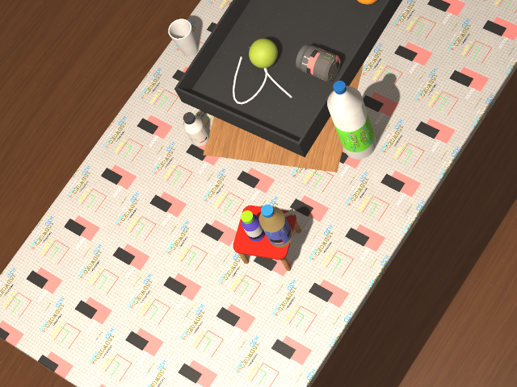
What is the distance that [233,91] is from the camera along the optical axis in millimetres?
3696

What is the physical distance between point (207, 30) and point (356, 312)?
37.57 inches

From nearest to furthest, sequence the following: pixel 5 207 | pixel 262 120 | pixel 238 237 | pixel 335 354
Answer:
pixel 238 237
pixel 262 120
pixel 335 354
pixel 5 207

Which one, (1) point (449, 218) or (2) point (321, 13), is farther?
(1) point (449, 218)

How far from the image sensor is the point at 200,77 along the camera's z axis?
147.41 inches

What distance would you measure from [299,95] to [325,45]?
0.539 ft

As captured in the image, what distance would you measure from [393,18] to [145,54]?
1164mm

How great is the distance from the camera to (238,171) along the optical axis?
3.597 m

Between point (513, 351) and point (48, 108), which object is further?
point (48, 108)

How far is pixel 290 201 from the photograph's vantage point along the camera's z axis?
3525mm

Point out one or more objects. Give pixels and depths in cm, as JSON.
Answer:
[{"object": "jar", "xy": [317, 62], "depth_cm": 359.5}, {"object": "cup", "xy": [183, 37], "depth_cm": 368.3}]

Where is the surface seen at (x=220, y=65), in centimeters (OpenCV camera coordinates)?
(-10.3, -35.3, 374.6)

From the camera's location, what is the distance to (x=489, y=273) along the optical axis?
13.064 feet

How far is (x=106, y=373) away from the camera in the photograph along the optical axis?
11.276ft

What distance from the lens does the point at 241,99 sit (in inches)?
145.09

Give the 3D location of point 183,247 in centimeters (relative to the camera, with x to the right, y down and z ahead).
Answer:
(-19.4, 14.2, 353.8)

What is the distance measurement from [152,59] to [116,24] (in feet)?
0.672

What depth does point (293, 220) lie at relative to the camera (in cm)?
339.4
